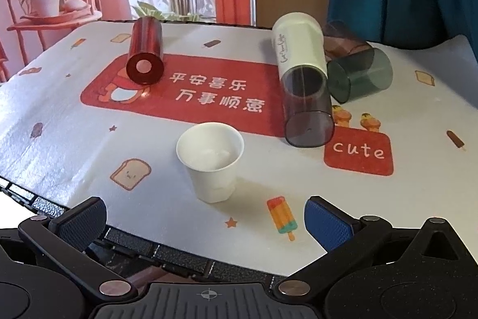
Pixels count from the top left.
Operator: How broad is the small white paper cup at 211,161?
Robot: Roughly 5.9 centimetres.
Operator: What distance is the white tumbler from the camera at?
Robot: Roughly 41.5 centimetres.
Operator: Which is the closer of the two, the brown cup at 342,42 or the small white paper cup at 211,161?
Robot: The small white paper cup.
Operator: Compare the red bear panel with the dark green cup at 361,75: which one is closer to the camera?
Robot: The dark green cup.
